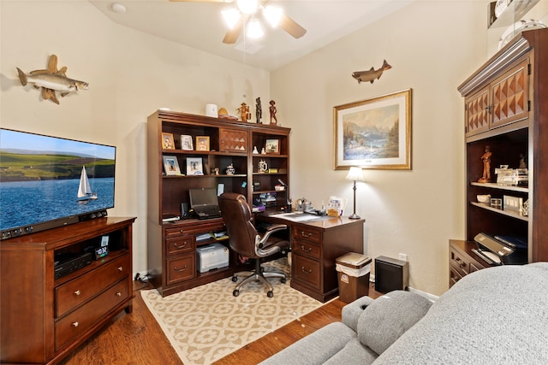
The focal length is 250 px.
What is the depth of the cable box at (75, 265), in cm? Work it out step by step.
Edge pixels: (54, 270), (92, 254)
True size ≈ 30.6 cm
Size in pixels = √((92 − 54)² + (270 − 254)²) = 41 px
Distance = focal length × true size ÷ size in pixels = 250 × 30.6 ÷ 41 = 186.6 cm
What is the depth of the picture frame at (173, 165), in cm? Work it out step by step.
Edge pixels: (172, 155), (172, 175)
True size ≈ 24.4 cm
Size in pixels = 175 − 155 = 20 px
Distance = focal length × true size ÷ size in pixels = 250 × 24.4 ÷ 20 = 305.0 cm
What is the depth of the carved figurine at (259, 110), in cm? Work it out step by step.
Edge pixels: (258, 97), (258, 123)
True size ≈ 39.0 cm
Size in pixels = 123 − 97 = 26 px
Distance = focal length × true size ÷ size in pixels = 250 × 39.0 ÷ 26 = 375.0 cm
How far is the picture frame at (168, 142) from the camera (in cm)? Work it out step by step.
Edge pixels: (168, 132), (168, 149)
True size ≈ 20.0 cm
Size in pixels = 149 − 132 = 17 px
Distance = focal length × true size ÷ size in pixels = 250 × 20.0 ÷ 17 = 294.1 cm
